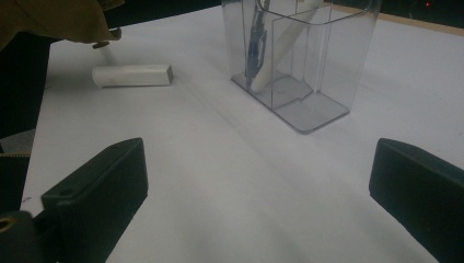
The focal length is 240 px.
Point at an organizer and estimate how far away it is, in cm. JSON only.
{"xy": [299, 41], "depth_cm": 15.3}
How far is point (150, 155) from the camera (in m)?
0.192
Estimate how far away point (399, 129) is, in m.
0.190
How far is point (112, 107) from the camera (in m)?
0.254
